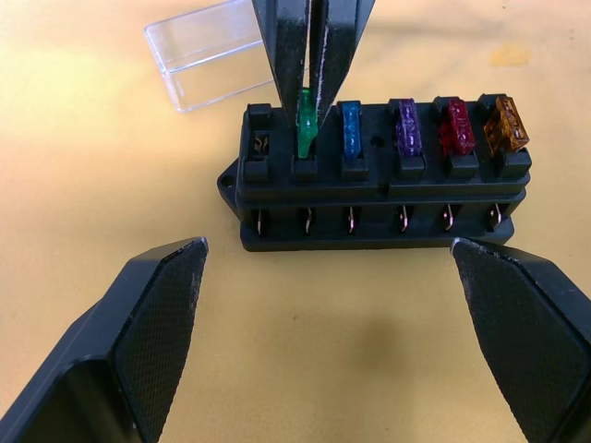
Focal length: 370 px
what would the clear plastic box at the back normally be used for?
it's normally used for storing small items.
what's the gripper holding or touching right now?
it's gripping a small green fuse.
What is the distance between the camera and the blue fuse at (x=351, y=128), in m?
approx. 0.121 m
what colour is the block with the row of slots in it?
black
